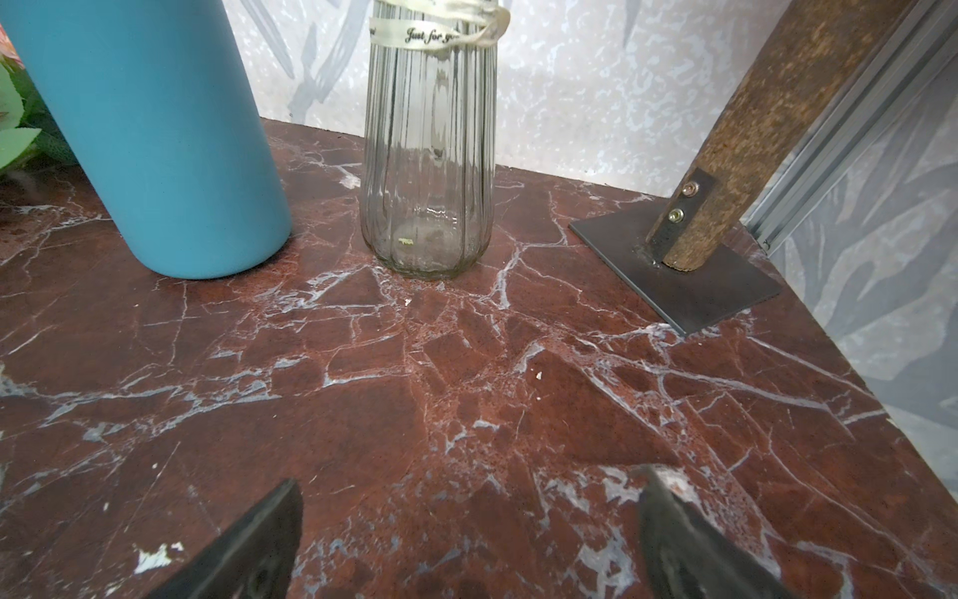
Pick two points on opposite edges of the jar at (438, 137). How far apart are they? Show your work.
Real size ~ 7.9 cm
Endpoints: (366, 134), (494, 141)
Apparent size = sqrt((494 - 366)**2 + (141 - 134)**2) = 128 px
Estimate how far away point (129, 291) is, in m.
0.217
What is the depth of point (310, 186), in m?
0.325
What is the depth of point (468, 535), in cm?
15.4
